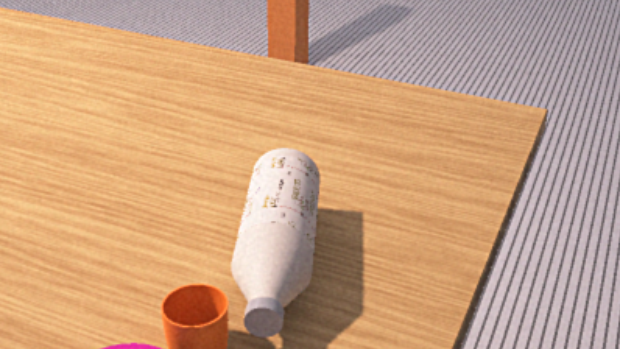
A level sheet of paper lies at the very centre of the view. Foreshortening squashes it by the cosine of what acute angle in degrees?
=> 59
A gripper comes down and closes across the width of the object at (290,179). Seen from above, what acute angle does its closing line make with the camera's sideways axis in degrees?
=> 3
